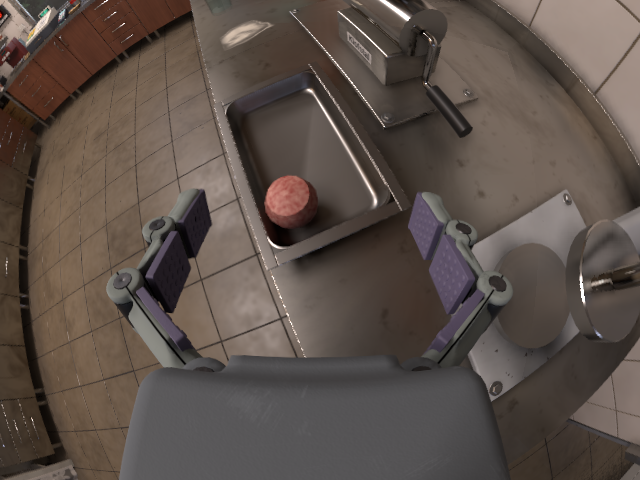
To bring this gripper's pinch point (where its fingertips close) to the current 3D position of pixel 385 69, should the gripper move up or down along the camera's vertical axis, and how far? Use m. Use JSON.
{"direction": "up", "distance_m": 0.223}

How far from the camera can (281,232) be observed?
33.1 cm

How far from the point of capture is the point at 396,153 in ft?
1.130

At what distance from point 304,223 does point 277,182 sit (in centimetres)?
5.4

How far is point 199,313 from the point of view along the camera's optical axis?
3.905 ft

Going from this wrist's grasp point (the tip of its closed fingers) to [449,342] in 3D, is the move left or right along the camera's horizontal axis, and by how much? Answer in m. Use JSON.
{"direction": "right", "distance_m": 0.043}

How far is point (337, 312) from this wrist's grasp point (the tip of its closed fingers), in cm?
19.2

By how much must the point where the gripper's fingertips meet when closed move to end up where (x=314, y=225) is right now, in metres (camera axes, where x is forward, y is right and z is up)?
(0.190, -0.002, 0.000)

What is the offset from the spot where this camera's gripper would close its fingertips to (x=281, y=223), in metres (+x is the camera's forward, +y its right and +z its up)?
(0.162, -0.037, 0.001)

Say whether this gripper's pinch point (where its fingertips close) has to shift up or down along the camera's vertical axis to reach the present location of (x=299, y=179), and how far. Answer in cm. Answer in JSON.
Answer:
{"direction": "up", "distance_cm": 4.9}

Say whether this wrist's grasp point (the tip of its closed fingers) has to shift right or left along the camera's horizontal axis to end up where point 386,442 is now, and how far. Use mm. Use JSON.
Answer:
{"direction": "right", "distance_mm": 16}

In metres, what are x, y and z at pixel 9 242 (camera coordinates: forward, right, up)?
(1.270, -2.606, -0.021)

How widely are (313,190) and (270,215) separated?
5.5cm

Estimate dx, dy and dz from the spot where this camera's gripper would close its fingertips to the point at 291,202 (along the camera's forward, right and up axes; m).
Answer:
(0.147, -0.025, 0.022)

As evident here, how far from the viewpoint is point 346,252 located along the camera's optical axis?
319 mm

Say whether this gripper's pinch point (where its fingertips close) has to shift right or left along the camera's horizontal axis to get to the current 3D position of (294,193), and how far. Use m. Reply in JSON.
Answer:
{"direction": "left", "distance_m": 0.022}

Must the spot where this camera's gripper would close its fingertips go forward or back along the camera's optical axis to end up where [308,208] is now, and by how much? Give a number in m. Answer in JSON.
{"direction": "forward", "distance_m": 0.156}

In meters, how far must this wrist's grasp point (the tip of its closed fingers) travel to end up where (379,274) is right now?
0.192

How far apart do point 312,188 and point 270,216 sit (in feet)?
0.183

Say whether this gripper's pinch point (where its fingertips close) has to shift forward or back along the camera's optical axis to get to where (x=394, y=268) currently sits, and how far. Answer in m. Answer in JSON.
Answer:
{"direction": "forward", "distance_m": 0.168}
